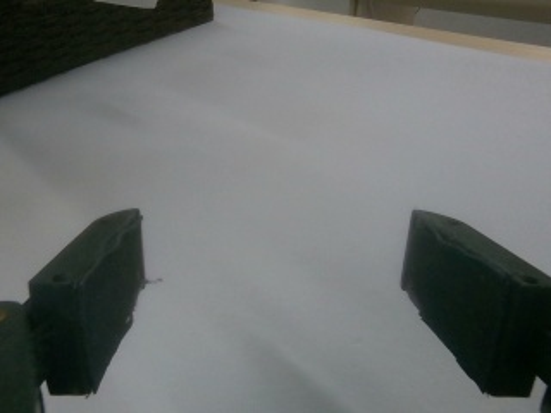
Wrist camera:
[request] Tell me how far into the scene pixel x=121, y=293 sits, measured from the camera. (Unit: cm)
[reply] About 7.9 cm
[request] Estimate how far from the lens pixel x=205, y=145 is. (Unit: cm)
[reply] About 27.1 cm
[request] Estimate how far from the lens pixel x=257, y=228 is. (Unit: cm)
[reply] About 20.8 cm
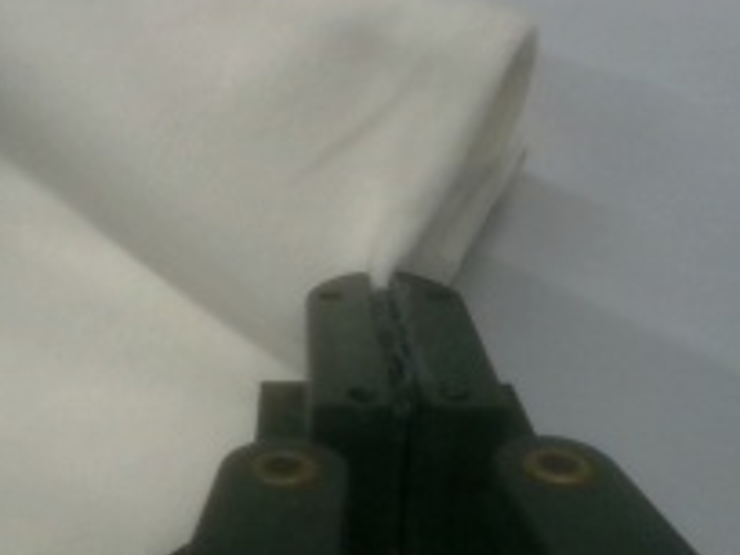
[request] Tell me how far into the scene pixel x=709, y=447 sits, measured from the camera. (Unit: cm)
[reply] About 11.7 cm
[request] Estimate how far from the lens pixel x=281, y=175 is. (Unit: cm)
[reply] About 9.2 cm
[request] Estimate how far from the lens pixel x=647, y=491 is. (Unit: cm)
[reply] About 11.6 cm
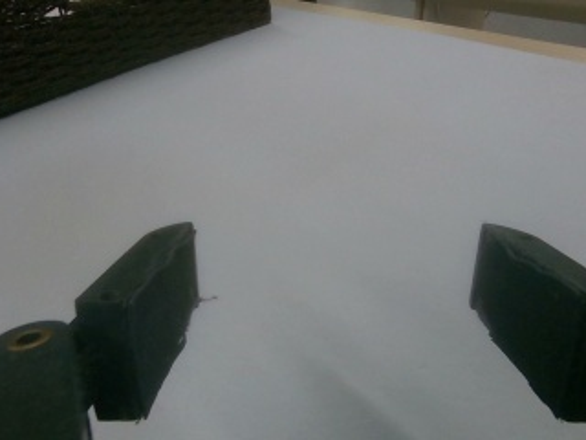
[request] Tell me how far into the scene pixel x=134, y=107 sits, measured from the camera. (Unit: cm)
[reply] About 35.4 cm
[request] Estimate how far from the lens pixel x=321, y=224 is. (Unit: cm)
[reply] About 21.9 cm
[request] Estimate how far from the lens pixel x=22, y=129 is. (Unit: cm)
[reply] About 34.1 cm
